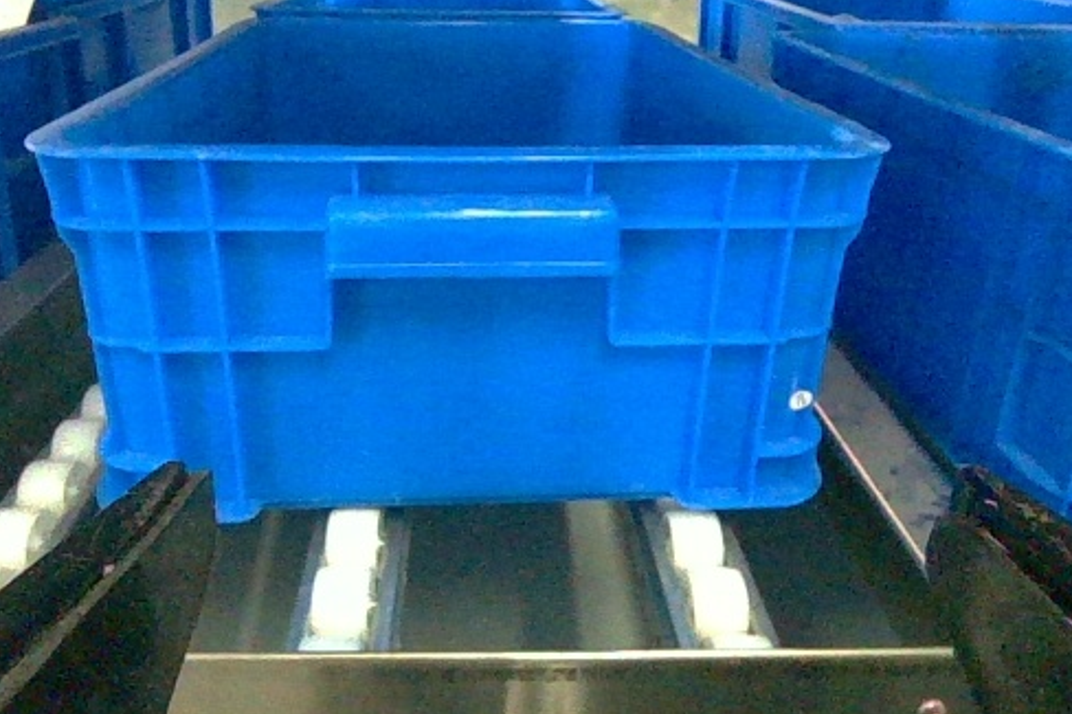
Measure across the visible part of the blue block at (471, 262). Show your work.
Real size ≈ 28.5 cm
Endpoints: (79, 274), (841, 251)
Size in the image = √((841 − 79)² + (274 − 251)²) = 762 px
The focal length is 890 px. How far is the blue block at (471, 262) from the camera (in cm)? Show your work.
Depth = focal length × real size ÷ size in the image = 890 × 28.5 ÷ 762 = 33.3 cm
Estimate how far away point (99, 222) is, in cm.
31.1
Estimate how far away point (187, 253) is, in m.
0.32
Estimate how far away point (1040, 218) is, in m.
0.36
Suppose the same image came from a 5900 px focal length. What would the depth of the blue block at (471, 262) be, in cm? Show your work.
Depth = focal length × real size ÷ size in the image = 5900 × 28.5 ÷ 762 = 220.7 cm
